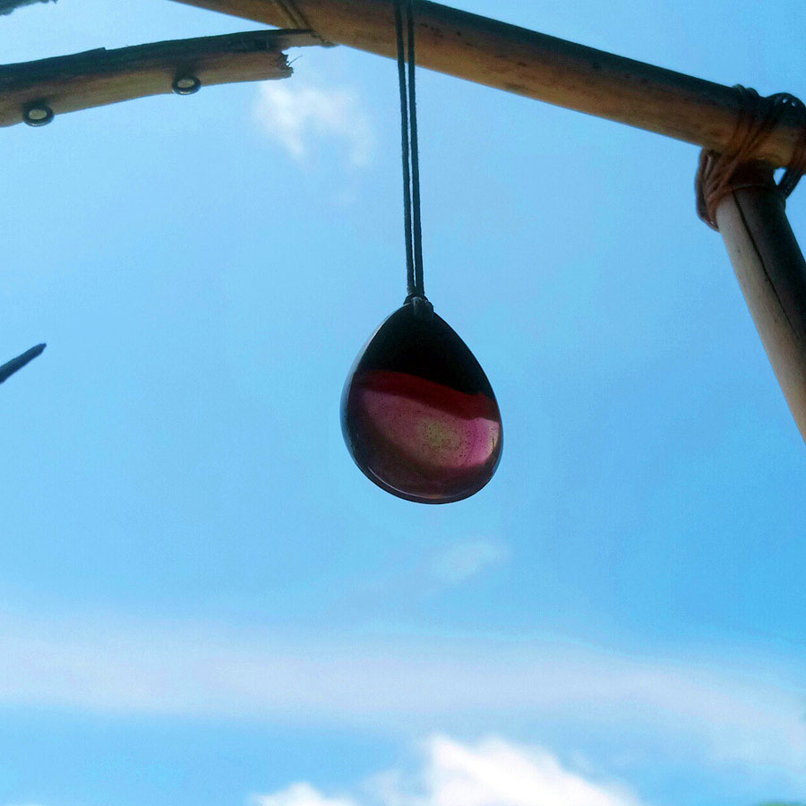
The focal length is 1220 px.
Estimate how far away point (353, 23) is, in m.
0.353
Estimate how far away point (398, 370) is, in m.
0.267
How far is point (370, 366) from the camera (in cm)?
27.0
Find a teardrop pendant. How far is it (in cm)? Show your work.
Pixel: (422, 410)
Opposite edges: (395, 312), (445, 501)
Apparent span = √((445 - 395)² + (501 - 312)²) = 196 px
Actual span ≈ 4.3 cm
Depth = focal length · actual span / apparent span = 1220 · 4.3 / 196 = 26.8 cm
